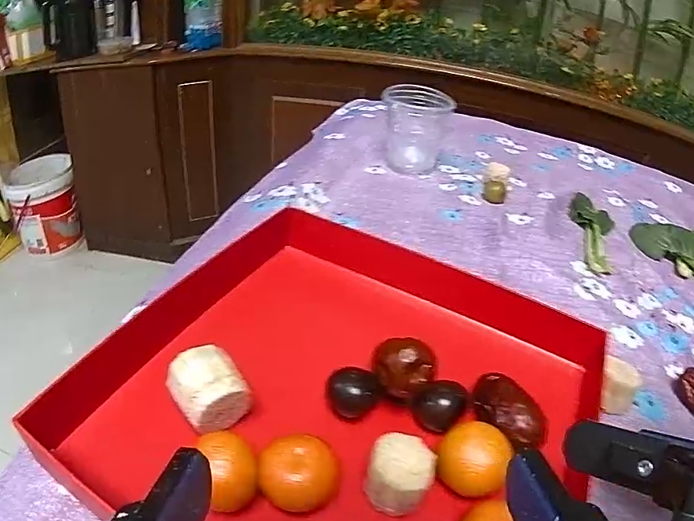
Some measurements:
Q: Depth from the camera, the mandarin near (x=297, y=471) as reference: is the red tray near (x=306, y=294) closer or farther?
A: farther
Q: Would the mandarin be narrow enough for fingers opened to 0.07 meters? Reply YES or NO.
A: YES
Q: If the robot picked up the mandarin, which way would it have to carry it in the image to reach the red tray near (x=306, y=294), down or up?
A: up
